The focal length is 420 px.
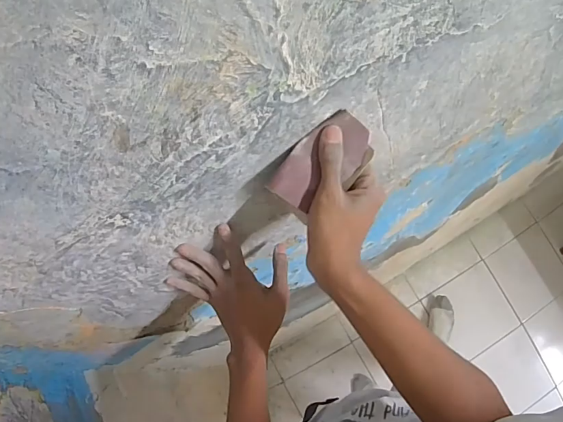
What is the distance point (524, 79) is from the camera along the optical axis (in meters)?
0.50

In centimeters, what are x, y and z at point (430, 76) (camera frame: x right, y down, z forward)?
(14.9, -13.9, 39.2)

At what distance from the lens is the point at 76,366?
2.035 feet

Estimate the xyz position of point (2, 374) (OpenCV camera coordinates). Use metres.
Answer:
(-0.395, 0.220, 0.461)

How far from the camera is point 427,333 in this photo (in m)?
0.37

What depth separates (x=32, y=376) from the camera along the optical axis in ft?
1.70

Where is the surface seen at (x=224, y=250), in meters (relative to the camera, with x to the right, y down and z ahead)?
(-0.065, 0.045, 0.479)

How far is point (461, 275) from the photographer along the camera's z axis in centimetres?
149.3

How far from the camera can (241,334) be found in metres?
0.49

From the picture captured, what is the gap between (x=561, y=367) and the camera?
52.72 inches

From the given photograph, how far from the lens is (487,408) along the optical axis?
0.34 m

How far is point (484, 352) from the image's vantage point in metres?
1.40
